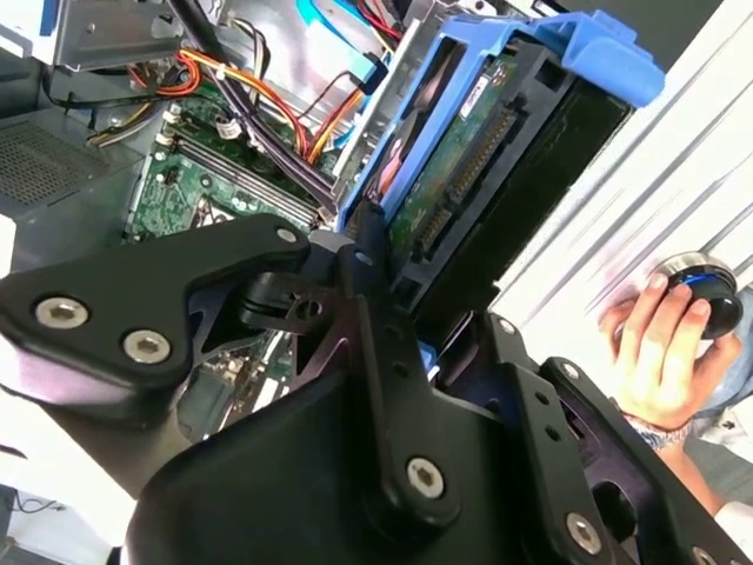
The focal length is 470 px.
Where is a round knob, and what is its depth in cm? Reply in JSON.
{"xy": [702, 288], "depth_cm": 38.7}
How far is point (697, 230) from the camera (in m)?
0.402
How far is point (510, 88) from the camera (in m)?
0.106
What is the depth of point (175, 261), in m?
0.085
